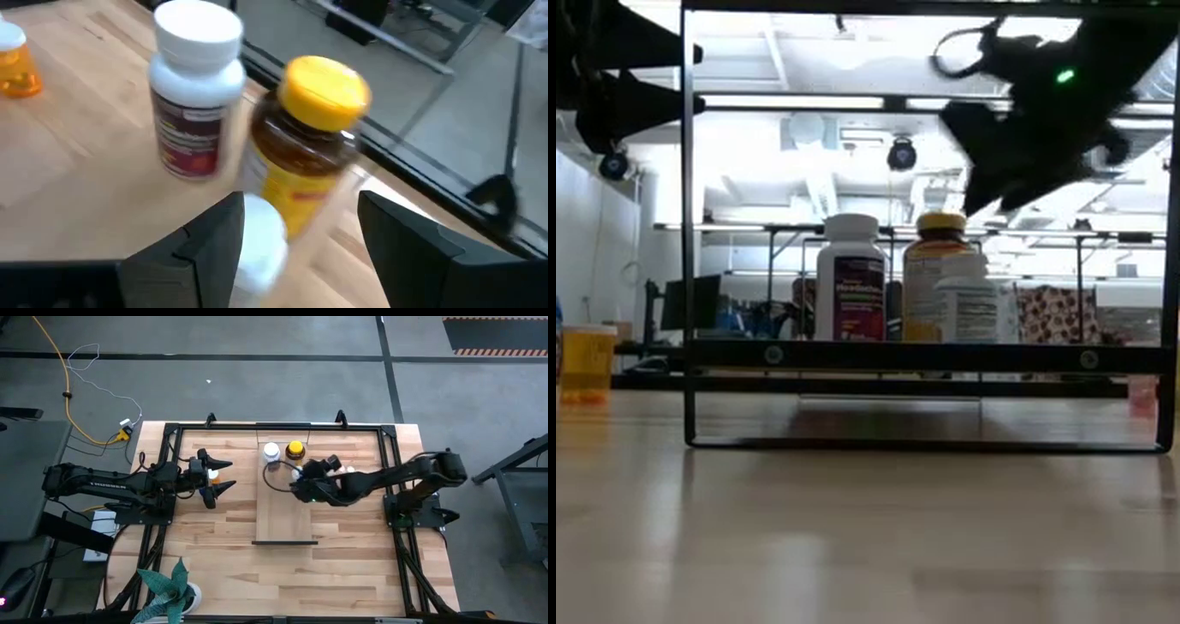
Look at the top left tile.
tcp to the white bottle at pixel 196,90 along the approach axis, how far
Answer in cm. 7.8 cm
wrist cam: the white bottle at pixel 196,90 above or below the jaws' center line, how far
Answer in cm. up 3.3 cm
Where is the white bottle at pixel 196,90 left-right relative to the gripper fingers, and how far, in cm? left 6.2 cm
